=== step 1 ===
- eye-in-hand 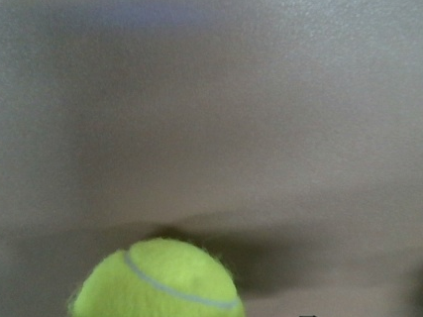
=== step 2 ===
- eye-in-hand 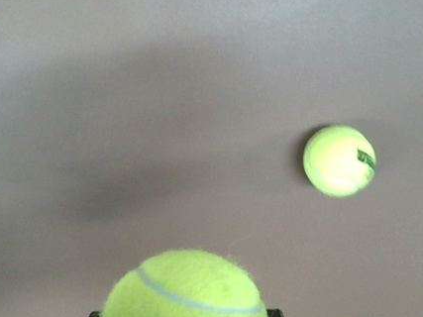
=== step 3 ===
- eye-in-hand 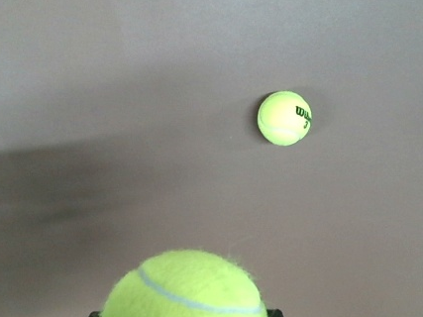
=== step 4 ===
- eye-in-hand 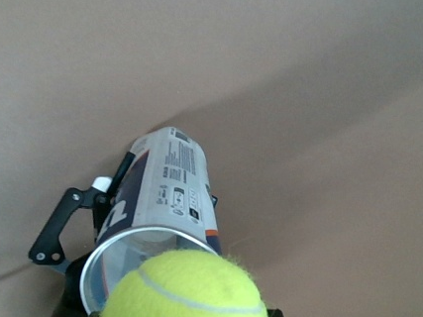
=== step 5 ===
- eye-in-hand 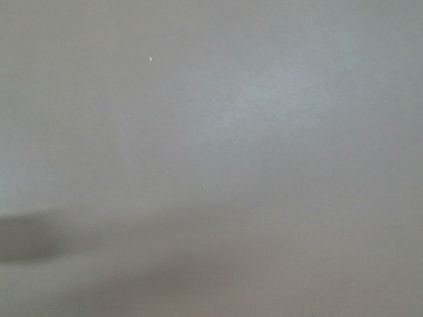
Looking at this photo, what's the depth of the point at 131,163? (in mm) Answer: about 604 millimetres
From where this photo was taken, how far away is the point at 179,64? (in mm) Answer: about 601 millimetres
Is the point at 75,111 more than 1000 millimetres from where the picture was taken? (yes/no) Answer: no
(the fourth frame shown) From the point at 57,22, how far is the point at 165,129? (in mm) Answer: about 129 millimetres
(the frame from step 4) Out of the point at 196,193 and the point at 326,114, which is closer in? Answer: the point at 196,193
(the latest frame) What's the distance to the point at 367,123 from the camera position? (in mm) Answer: about 603 millimetres
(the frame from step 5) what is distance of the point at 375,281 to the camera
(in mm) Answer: about 607 millimetres
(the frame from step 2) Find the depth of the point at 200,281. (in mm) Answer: about 125 millimetres
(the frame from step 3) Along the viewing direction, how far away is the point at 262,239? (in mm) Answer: about 584 millimetres
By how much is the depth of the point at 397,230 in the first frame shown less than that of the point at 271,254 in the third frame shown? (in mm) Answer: 423 millimetres
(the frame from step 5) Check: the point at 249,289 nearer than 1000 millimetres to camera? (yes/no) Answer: yes
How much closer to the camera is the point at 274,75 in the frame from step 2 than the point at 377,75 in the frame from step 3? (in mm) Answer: 128 millimetres
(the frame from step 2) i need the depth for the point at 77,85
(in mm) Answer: about 397 millimetres
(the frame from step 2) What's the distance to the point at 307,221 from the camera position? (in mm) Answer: about 439 millimetres
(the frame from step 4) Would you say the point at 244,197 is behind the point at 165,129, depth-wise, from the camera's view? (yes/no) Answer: yes
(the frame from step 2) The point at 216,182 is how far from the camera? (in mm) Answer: about 427 millimetres
